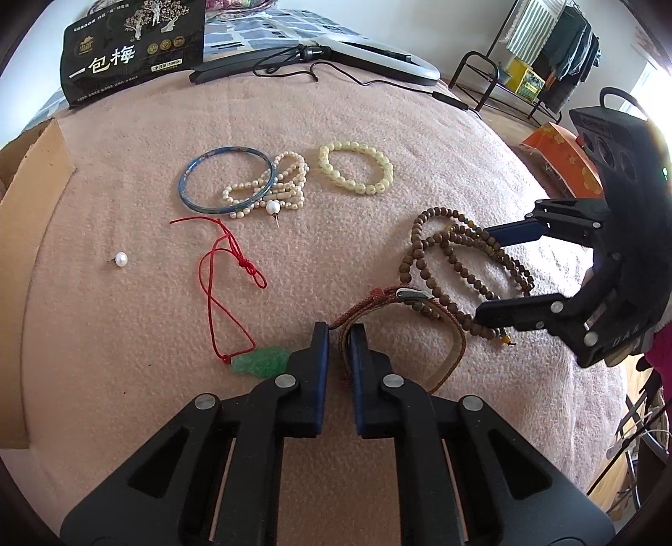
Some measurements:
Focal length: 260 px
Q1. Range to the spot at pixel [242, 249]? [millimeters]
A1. Its depth is about 140mm.

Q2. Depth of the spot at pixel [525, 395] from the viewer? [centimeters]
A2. Its depth is about 13.2cm.

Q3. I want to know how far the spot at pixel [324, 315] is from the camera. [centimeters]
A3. 13.2cm or so.

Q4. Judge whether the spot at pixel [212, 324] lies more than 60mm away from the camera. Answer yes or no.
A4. Yes

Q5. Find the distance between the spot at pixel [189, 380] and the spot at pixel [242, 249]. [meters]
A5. The distance is about 0.077m.

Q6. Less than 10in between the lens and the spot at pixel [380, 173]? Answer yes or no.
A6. Yes

